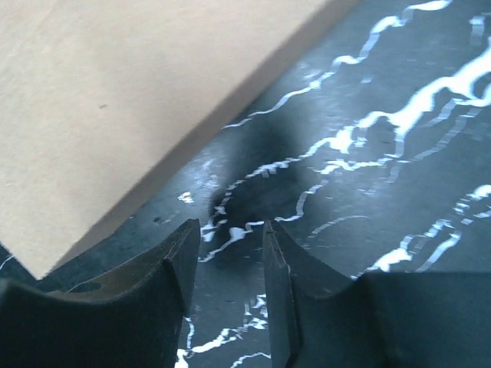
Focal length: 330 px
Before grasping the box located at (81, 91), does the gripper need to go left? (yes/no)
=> yes
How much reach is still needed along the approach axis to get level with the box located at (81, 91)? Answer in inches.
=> 0.6
